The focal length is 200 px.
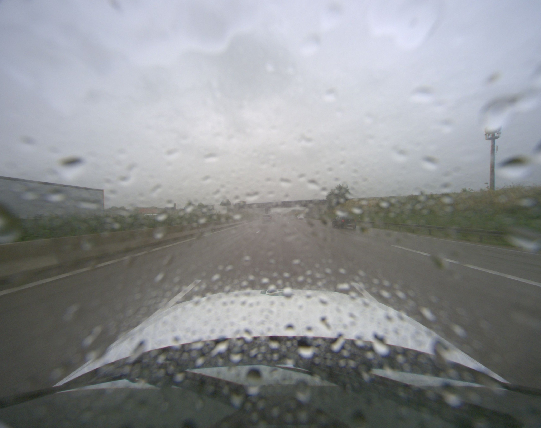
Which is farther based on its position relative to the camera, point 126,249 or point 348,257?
point 126,249

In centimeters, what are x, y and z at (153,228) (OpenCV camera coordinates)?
(-686, 86, 1152)

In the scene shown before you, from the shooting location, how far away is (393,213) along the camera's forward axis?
93.5 ft

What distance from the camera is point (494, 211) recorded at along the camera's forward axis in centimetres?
1535

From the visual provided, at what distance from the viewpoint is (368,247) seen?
9.10 metres

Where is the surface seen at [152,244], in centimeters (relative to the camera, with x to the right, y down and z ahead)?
(-629, 161, 1049)

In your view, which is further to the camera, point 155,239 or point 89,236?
point 155,239

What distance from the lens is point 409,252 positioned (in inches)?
307

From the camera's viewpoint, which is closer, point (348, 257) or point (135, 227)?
point (348, 257)

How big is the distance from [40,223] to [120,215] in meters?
3.44

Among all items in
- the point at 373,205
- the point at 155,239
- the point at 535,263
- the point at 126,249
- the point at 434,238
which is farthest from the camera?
the point at 373,205

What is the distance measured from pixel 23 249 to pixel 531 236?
62.7 feet

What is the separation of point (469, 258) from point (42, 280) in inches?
514

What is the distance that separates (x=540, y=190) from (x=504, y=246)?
28.7 ft

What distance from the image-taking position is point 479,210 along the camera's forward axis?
16.7 meters

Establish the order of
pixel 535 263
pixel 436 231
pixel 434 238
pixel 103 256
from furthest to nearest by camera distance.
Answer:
1. pixel 436 231
2. pixel 434 238
3. pixel 103 256
4. pixel 535 263

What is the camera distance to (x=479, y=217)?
1573 cm

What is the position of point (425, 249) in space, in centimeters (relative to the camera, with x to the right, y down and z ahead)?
(638, 151, 854)

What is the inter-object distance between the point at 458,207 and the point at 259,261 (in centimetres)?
2153

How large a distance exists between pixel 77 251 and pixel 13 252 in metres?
1.63

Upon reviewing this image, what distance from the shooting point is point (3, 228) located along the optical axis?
18.1ft

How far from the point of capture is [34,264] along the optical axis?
18.3 feet

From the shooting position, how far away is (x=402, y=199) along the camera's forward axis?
102ft
